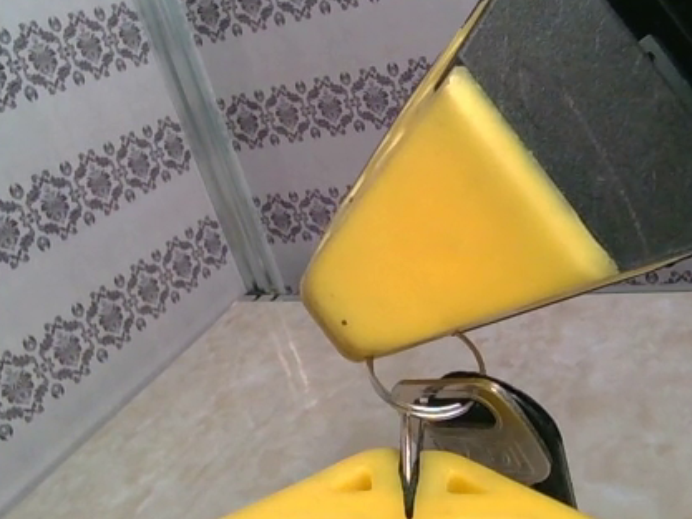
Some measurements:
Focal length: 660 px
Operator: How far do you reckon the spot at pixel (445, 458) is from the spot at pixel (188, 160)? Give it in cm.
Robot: 78.8 centimetres
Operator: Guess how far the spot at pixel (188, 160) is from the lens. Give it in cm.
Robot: 83.2 centimetres
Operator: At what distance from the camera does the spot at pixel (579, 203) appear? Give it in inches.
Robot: 3.4 inches
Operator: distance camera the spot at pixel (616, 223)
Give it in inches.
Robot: 3.4 inches
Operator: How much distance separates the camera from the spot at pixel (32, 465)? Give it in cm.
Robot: 64.4 centimetres
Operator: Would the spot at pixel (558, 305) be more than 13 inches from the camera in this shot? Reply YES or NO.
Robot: YES
